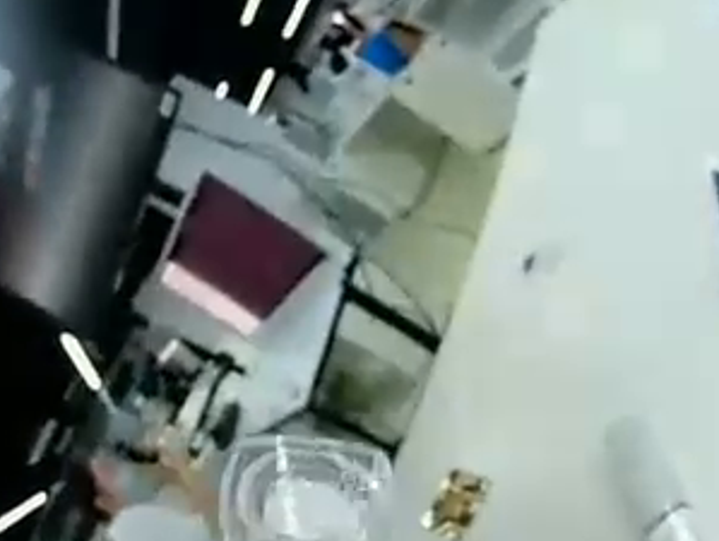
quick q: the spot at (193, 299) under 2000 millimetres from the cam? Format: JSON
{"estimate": true}

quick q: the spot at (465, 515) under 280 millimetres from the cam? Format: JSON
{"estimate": false}

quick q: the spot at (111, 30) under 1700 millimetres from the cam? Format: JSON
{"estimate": false}

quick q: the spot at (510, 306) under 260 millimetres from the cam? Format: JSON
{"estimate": false}

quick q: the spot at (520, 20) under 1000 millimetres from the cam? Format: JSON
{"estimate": false}

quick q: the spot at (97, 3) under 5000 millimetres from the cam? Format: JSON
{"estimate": true}

